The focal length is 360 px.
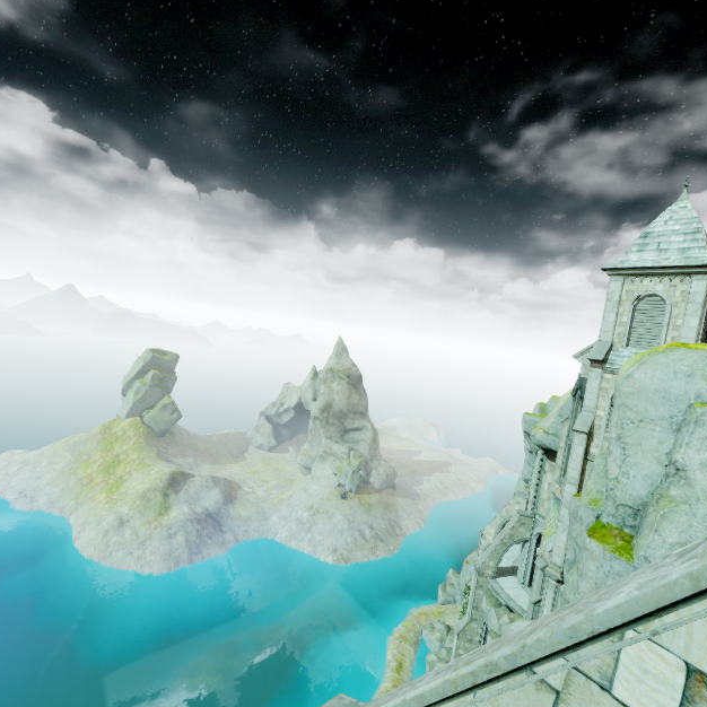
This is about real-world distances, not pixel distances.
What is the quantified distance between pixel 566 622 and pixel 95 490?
75.6 metres

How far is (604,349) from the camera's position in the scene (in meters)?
23.9

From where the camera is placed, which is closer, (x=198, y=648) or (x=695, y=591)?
(x=695, y=591)

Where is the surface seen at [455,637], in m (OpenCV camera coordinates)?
(9.72, 27.16, 34.45)

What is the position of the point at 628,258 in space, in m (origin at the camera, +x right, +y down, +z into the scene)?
(18.23, -6.31, 24.17)

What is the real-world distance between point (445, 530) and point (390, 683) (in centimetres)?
3836

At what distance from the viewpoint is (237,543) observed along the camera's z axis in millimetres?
57073

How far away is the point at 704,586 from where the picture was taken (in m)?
2.95

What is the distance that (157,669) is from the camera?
40551 millimetres

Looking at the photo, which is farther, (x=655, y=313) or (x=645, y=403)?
(x=655, y=313)

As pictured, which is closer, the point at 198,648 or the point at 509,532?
the point at 509,532

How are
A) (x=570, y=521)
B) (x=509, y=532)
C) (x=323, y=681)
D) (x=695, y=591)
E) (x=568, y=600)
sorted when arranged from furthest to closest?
1. (x=323, y=681)
2. (x=509, y=532)
3. (x=570, y=521)
4. (x=568, y=600)
5. (x=695, y=591)

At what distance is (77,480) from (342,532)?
4691 centimetres

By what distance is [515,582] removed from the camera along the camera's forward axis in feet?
110

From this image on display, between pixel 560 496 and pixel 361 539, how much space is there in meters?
42.1

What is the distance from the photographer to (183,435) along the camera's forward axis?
78272 mm

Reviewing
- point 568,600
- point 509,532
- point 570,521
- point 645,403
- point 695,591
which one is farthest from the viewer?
point 509,532

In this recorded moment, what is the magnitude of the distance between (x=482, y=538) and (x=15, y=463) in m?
82.4

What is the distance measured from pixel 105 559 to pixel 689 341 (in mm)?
66737

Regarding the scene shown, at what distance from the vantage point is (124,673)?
39220 millimetres

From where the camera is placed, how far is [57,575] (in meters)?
48.8

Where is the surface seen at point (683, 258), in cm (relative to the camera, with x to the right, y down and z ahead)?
(1984, -571, 2191)

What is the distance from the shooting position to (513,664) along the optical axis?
13.2 feet
